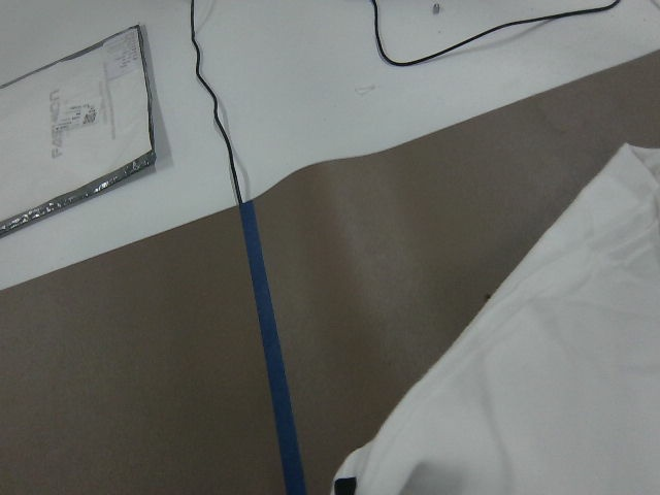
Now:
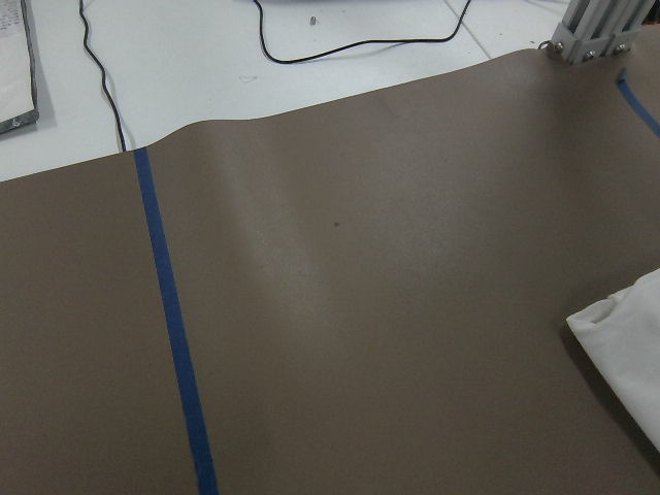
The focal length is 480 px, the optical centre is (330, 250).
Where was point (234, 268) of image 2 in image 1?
[357, 355]
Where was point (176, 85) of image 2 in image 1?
[288, 106]
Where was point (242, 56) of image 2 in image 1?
[357, 63]
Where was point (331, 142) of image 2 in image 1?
[472, 177]
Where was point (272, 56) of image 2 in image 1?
[391, 58]
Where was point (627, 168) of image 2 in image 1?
out of view
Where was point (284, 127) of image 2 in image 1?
[410, 161]
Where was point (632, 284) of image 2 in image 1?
out of view
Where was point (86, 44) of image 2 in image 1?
[198, 73]
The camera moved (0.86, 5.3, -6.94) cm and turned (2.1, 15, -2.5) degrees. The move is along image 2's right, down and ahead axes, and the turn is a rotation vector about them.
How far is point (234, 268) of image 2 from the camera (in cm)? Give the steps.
Same point in image 1: (357, 355)
Lens distortion: small
With the camera's turn undone = (357, 355) rotated by (-2.1, -15, 2.5) degrees = (224, 374)
Disparity in y = 374 - 268 = 106 px
Pixels from centre = 374 - 250 = 124 px
Depth = (focal length · move down - pixels from centre · move ahead) / disparity = (480 · 5.3 - 124 · (-6.94)) / 106 = (2544 - (-860.56)) / 106 = 3404.56 / 106 = 32.1 cm
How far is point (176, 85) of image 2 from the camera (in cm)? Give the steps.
Same point in image 1: (288, 106)
Lens distortion: small
With the camera's turn undone = (288, 106) rotated by (-2.1, -15, 2.5) degrees = (163, 113)
Disparity in y = 113 - 85 = 28 px
Pixels from centre = 113 - 250 = -137 px
Depth = (focal length · move down - pixels from centre · move ahead) / disparity = (480 · 5.3 - (-137) · (-6.94)) / 28 = (2544 - 950.78) / 28 = 1593.22 / 28 = 56.9 cm
